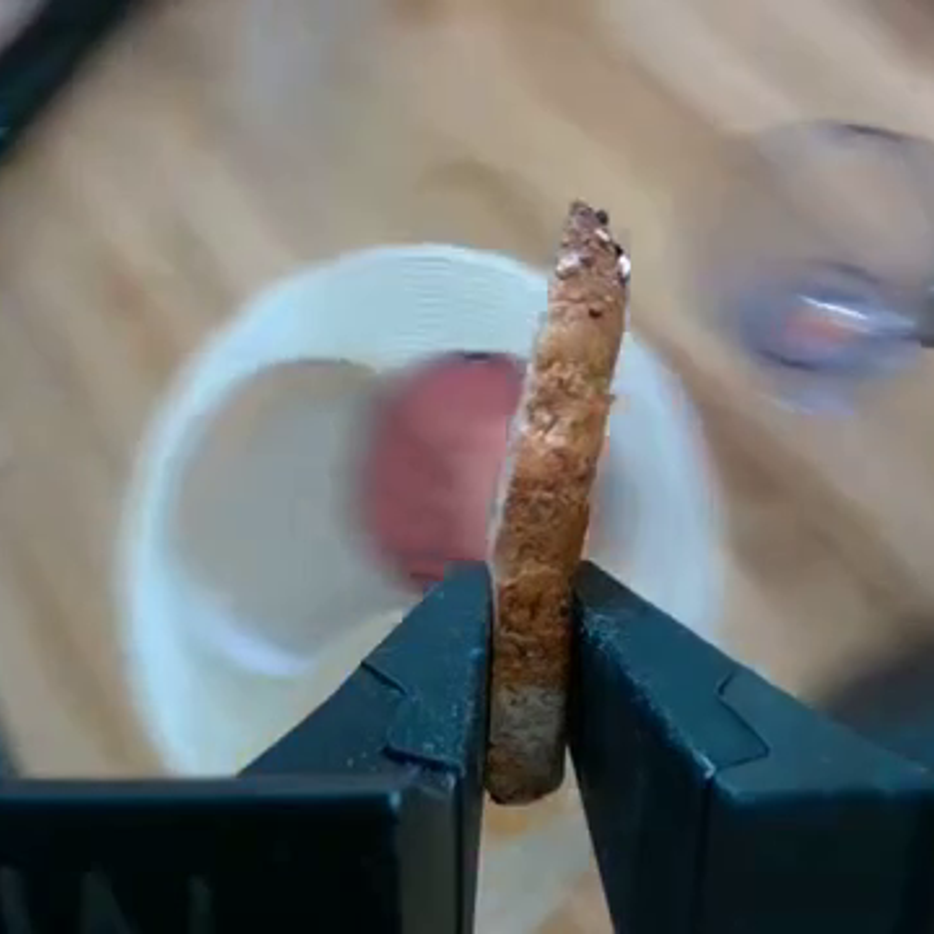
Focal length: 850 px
The Euclidean distance from the gripper fingertips to the brown toast slice located at (548, 442) is 2.4 centimeters.
